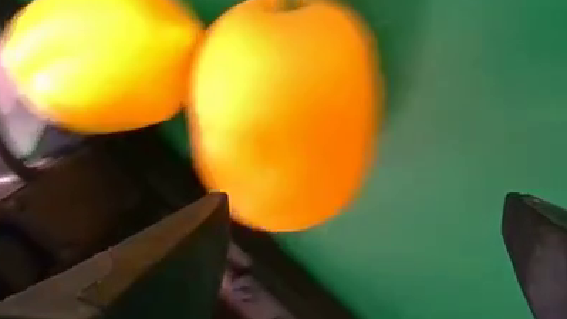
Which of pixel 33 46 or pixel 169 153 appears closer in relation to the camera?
pixel 33 46

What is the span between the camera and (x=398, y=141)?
0.164m

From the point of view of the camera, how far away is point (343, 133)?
12.8cm

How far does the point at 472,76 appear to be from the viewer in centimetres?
14.3

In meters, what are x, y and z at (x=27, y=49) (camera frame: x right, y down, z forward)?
(-0.075, -0.033, 0.141)

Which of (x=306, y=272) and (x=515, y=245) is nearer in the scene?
(x=515, y=245)

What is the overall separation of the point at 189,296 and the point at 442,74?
0.106m

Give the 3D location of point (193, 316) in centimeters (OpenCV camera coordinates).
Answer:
(-1.6, 2.9, 9.0)

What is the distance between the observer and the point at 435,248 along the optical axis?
0.604 ft

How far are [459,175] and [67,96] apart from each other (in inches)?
5.23

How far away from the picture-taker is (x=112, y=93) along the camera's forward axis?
141mm

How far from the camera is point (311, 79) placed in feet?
0.400

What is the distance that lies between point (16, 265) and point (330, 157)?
102mm

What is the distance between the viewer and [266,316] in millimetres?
212

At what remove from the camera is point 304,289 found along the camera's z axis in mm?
211

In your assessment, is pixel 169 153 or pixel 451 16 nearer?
pixel 451 16

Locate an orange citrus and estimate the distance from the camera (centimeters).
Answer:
(282, 104), 12.3 centimeters

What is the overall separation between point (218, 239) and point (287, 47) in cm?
5.3
